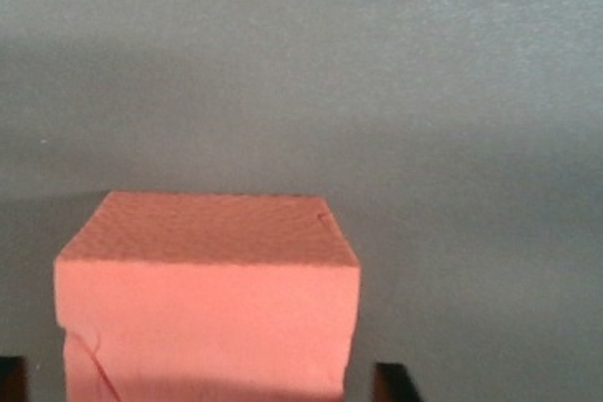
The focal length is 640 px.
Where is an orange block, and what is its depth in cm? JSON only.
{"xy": [204, 336], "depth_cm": 12.1}
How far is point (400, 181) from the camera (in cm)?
17.3
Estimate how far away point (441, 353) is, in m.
0.182
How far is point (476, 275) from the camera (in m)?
0.178
